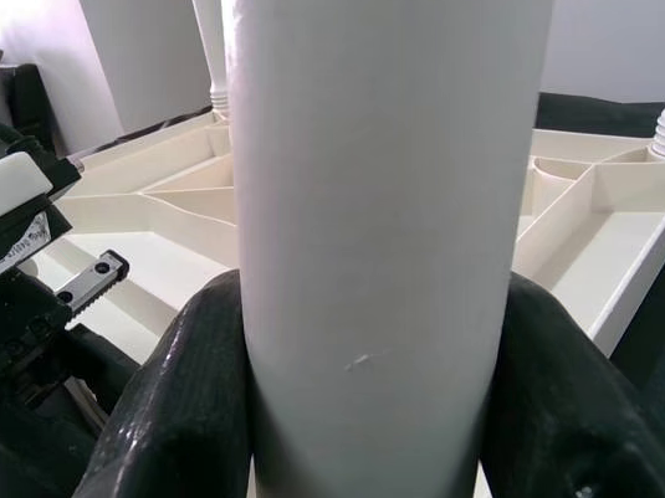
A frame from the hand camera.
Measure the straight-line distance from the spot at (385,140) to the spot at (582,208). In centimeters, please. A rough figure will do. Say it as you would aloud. Thirty-two centimetres
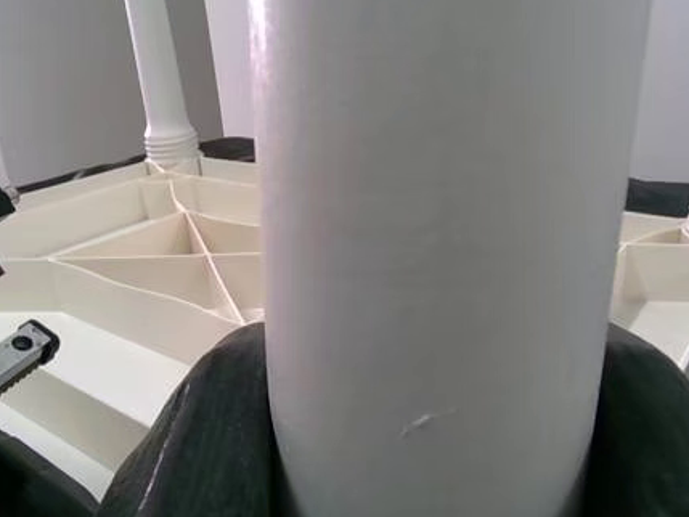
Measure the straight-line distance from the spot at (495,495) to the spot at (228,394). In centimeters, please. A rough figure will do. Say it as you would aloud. Three centimetres
